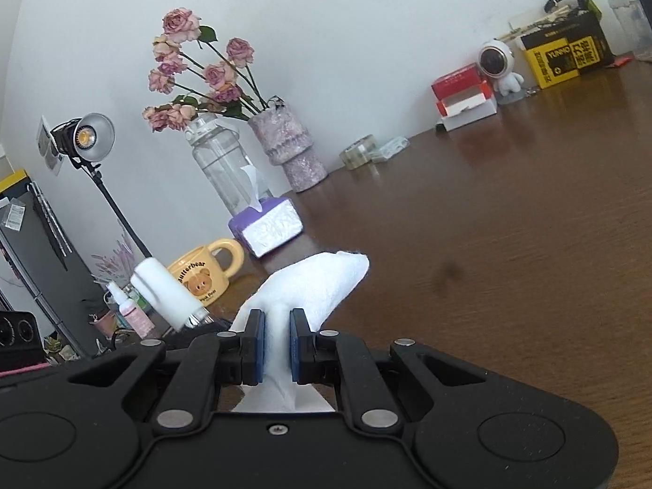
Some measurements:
real distance the tissue box at [269, 229] to the yellow mug at [206, 273] ... 0.13 metres
the tissue box size along longest axis ... 0.10 metres
grip width for the tissue box ... 0.07 metres
